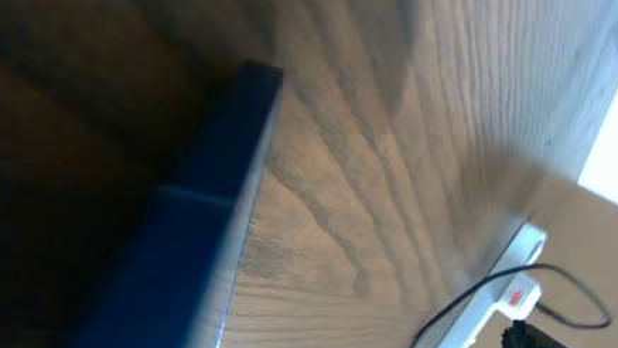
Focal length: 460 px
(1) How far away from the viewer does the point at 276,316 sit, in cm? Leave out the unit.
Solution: 14.5
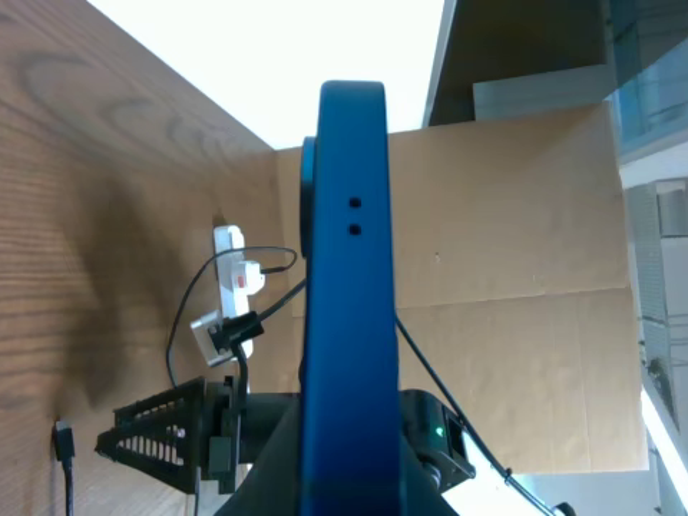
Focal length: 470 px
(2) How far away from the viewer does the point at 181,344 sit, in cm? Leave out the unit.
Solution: 56.8
